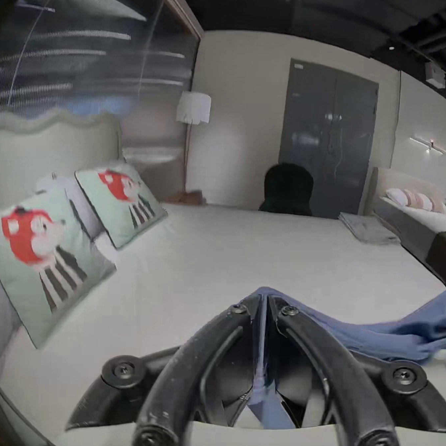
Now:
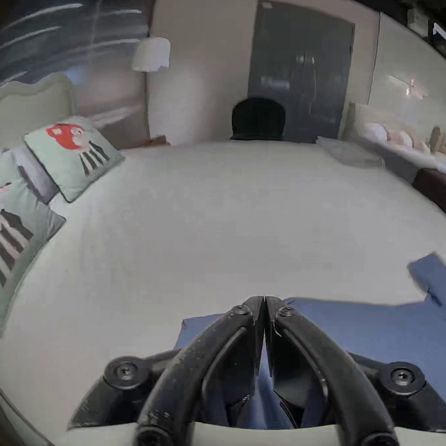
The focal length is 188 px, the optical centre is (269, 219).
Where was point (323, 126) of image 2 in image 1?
[348, 188]
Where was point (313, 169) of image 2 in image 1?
[333, 248]
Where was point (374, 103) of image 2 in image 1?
[396, 166]
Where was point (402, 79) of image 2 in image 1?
[422, 141]
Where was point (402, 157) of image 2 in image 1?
[420, 223]
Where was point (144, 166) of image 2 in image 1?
[187, 227]
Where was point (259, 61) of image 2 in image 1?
[291, 124]
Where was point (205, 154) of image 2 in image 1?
[241, 223]
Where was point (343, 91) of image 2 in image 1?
[368, 155]
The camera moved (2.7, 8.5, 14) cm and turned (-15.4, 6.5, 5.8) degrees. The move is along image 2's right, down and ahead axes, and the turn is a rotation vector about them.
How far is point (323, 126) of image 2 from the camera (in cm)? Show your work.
Same point in image 1: (348, 188)
Lens distortion: too large to triangulate
Depth ≈ 255.6 cm
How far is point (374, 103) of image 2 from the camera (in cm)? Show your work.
Same point in image 1: (396, 166)
Lens distortion: too large to triangulate
Depth ≈ 235.6 cm
